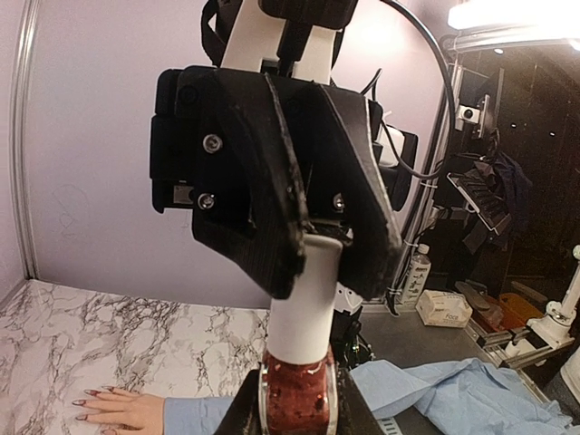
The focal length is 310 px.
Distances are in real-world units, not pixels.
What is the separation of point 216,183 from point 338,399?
0.080 m

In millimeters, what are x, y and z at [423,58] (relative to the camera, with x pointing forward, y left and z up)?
(622, -308, 397)

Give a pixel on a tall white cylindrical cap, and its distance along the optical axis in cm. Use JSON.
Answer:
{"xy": [304, 317], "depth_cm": 7.0}

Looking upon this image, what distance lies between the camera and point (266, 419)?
0.065 meters

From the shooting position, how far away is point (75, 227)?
0.611 m

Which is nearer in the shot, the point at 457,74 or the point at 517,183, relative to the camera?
the point at 457,74

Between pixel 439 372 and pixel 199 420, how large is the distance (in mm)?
450

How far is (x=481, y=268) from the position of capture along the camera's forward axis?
1.428 meters

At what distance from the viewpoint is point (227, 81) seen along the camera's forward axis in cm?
8.8

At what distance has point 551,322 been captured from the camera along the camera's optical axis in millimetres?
711

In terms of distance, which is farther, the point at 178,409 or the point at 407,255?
the point at 407,255

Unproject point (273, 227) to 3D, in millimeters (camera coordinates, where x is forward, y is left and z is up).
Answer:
(68, 5, -1)

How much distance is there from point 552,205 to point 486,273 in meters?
2.624

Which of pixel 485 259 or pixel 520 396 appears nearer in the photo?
pixel 520 396

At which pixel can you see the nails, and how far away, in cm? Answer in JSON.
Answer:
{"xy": [81, 402], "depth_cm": 33.2}

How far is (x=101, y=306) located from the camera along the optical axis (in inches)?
22.94

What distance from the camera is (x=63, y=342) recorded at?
45.2 centimetres

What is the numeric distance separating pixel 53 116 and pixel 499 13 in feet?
3.120

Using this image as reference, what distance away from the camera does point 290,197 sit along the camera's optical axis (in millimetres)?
68
